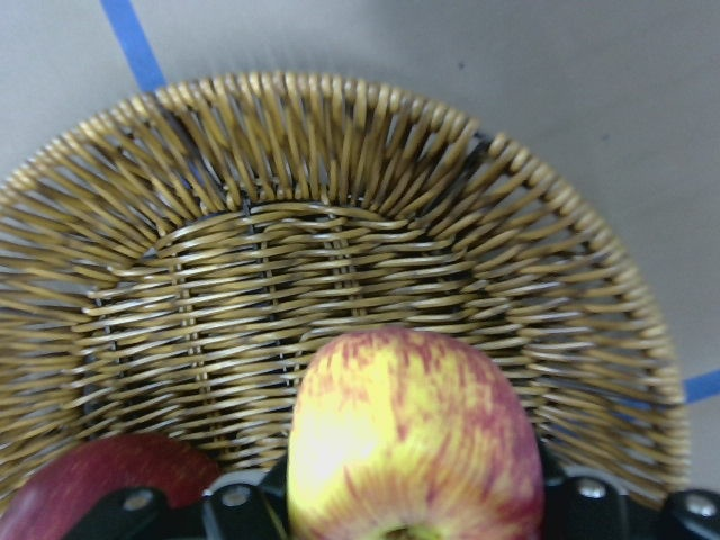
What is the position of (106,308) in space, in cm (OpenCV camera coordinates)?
(-9.4, 1.5, 18.9)

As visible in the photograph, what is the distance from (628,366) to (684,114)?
0.086 meters

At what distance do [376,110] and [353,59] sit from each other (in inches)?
1.70

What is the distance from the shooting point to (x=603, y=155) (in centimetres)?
17.7

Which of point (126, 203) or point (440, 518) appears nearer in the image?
point (440, 518)

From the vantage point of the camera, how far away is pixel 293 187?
0.584 ft

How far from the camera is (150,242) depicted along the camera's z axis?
185mm

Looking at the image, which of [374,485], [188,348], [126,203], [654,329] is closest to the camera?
[374,485]

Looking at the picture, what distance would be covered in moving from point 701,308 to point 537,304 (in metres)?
0.064

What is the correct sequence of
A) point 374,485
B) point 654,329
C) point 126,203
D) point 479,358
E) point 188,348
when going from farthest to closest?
point 188,348
point 126,203
point 654,329
point 479,358
point 374,485

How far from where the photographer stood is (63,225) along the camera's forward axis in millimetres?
167

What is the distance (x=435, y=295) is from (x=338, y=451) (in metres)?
0.092

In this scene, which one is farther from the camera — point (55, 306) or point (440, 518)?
point (55, 306)

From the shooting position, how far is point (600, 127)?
0.175 metres

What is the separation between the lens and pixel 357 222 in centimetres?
18.1

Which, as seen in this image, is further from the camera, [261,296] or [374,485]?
[261,296]

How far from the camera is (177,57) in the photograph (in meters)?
0.178

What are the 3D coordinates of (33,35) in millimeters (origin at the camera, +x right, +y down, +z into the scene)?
(-115, -81, 179)

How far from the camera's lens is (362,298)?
0.613ft

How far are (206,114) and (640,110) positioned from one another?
0.140 metres

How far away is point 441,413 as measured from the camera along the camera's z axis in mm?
104

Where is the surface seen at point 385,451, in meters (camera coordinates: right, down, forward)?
(0.004, 0.035, 0.101)
